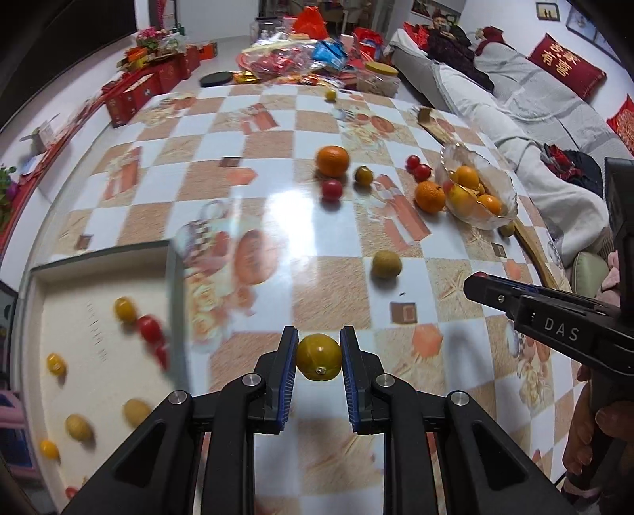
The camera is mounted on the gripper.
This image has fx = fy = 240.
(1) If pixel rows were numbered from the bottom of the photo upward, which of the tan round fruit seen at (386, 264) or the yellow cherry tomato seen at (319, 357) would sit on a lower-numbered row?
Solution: the yellow cherry tomato
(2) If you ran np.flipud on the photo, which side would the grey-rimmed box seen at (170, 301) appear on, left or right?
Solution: left
